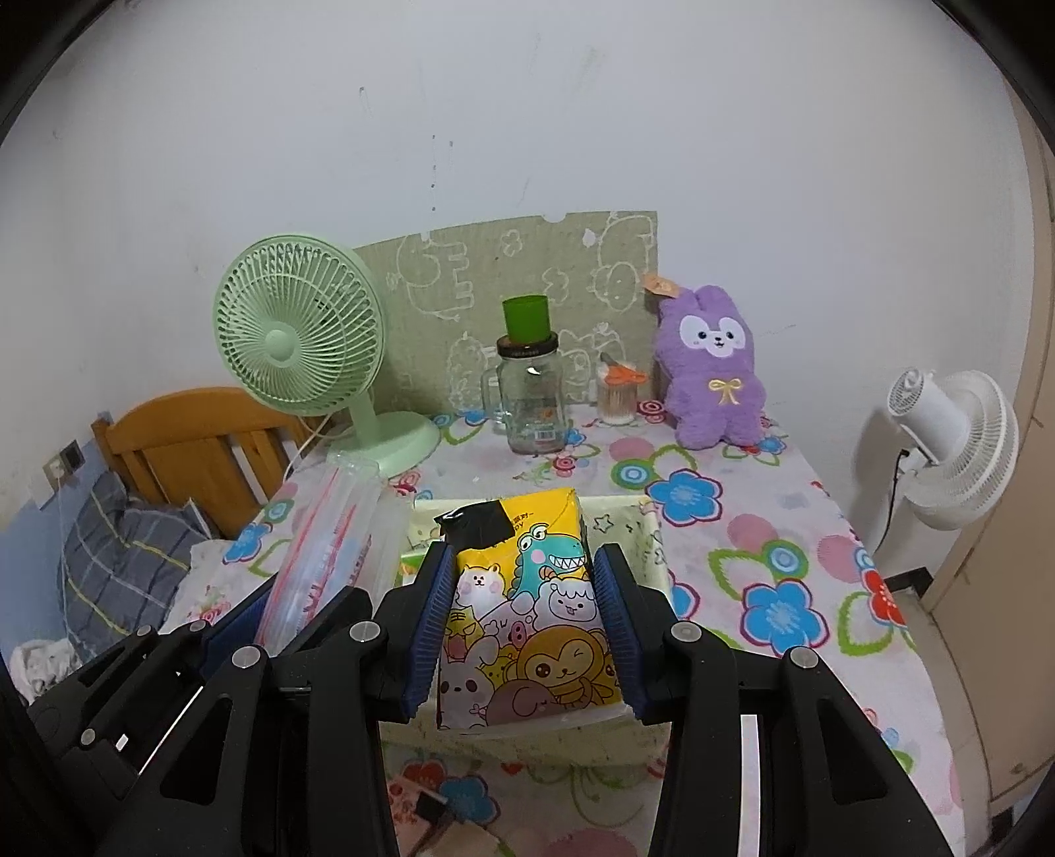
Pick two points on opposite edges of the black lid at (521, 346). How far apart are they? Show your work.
True span ~ 6.6 cm
Endpoints: (497, 348), (557, 344)
Apparent span = sqrt((557 - 497)**2 + (348 - 344)**2) = 60 px
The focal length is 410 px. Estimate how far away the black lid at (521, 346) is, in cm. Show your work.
Distance = focal length * true span / apparent span = 410 * 6.6 / 60 = 45.1 cm
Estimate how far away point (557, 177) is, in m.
0.443
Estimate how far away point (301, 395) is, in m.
0.395
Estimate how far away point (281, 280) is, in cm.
31.7
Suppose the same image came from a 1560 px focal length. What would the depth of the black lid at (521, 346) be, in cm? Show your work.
Distance = focal length * true span / apparent span = 1560 * 6.6 / 60 = 171.6 cm
